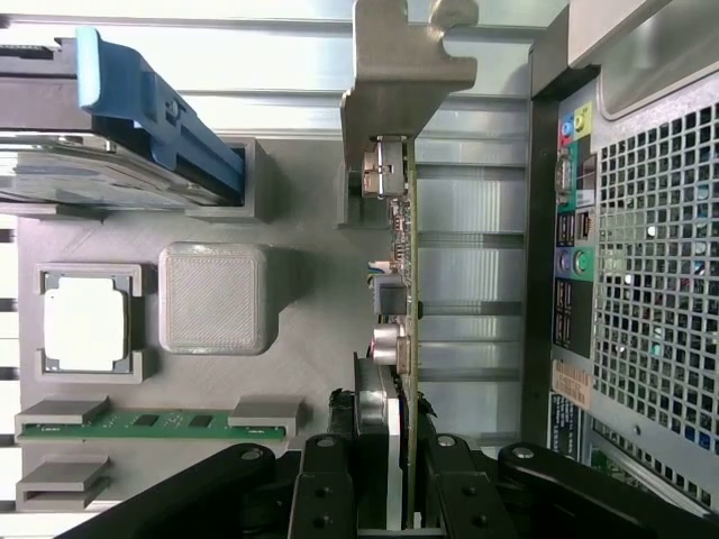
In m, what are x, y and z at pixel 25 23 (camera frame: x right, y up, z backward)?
(-0.188, 0.142, -0.247)

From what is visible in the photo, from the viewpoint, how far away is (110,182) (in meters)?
0.151

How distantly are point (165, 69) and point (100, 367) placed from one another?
0.556ft

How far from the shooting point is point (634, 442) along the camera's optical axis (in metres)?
0.174

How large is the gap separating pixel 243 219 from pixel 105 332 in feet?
0.318

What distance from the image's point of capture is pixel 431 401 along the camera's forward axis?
0.260 meters

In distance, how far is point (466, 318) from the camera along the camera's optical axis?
0.849 ft

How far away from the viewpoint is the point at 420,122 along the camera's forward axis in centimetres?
11.0

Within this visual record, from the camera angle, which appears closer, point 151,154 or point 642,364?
point 151,154

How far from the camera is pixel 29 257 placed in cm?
24.2

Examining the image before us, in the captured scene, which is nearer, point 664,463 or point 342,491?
point 342,491

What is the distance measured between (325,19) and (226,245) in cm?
19.5

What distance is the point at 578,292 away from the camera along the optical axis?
218 millimetres

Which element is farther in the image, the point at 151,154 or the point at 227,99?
the point at 227,99

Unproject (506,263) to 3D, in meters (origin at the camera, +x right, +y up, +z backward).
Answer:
(0.086, 0.007, -0.257)

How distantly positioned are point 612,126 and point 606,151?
11 mm

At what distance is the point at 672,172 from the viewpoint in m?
0.156
